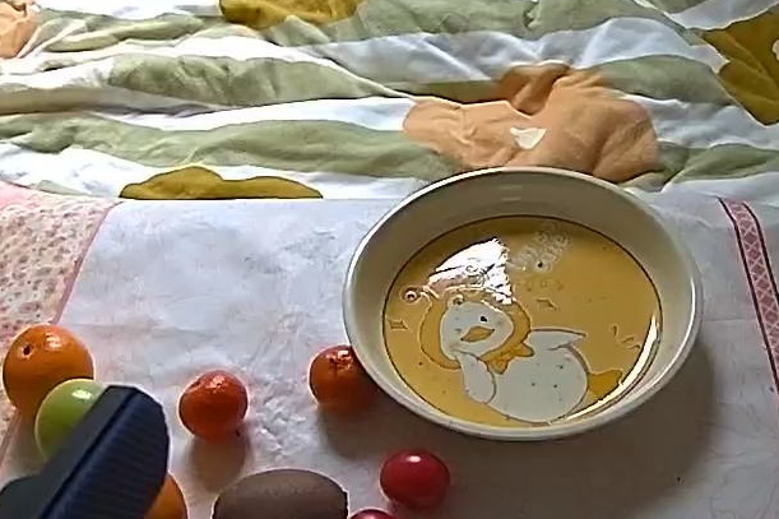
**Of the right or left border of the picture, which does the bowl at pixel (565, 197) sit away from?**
Left.

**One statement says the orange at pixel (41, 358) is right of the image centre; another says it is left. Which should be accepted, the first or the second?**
The second.

